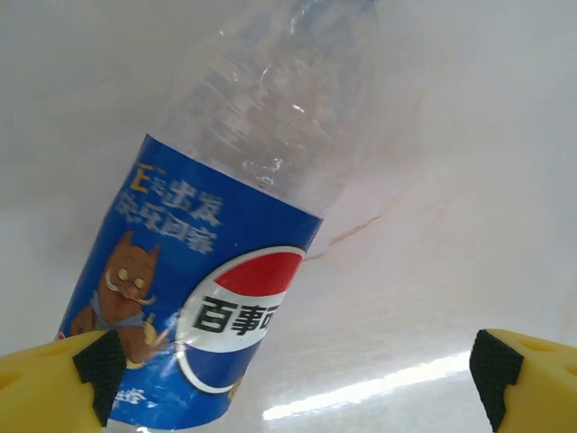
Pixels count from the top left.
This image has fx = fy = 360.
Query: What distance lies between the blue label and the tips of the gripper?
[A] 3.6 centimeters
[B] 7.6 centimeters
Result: [A]
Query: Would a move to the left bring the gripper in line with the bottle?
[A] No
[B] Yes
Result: [B]
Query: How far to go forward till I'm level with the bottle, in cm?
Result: 1.5 centimeters
